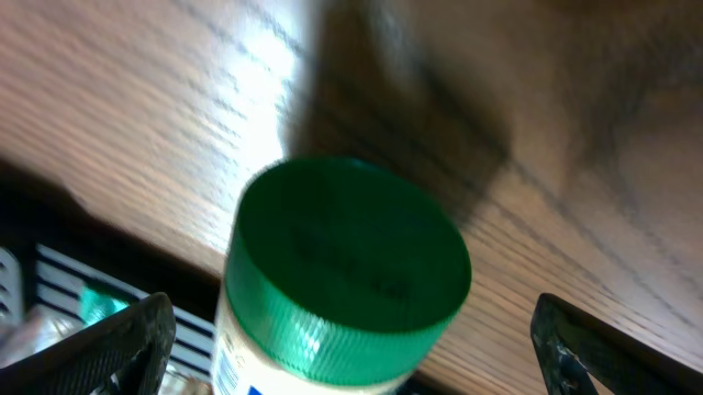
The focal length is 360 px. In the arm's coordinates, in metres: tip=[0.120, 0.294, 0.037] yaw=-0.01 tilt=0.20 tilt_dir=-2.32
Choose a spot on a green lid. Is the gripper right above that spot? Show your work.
Green lid: at (347, 275)
Where the gripper would land: (347, 326)
Gap right in the image ≈ 0.000 m
Gap up in the image ≈ 0.019 m
Image right, in the arm's axes = (cos(yaw), sin(yaw)) = (cos(-0.01), sin(-0.01)) = (1.000, -0.010)
Image up, in the arm's axes = (-sin(yaw), cos(yaw)) = (0.010, 1.000)
Move = gap right × image right + gap up × image up = 0.000 × (1.000, -0.010) + 0.019 × (0.010, 1.000) = (0.000, 0.019) m
New position = tip + move = (0.120, 0.294) + (0.000, 0.019) = (0.120, 0.313) m
Distance to move = √(0.000² + 0.019²) = 0.019 m
Lined up (within 0.02 m)? 0.019 < 0.02, so yes
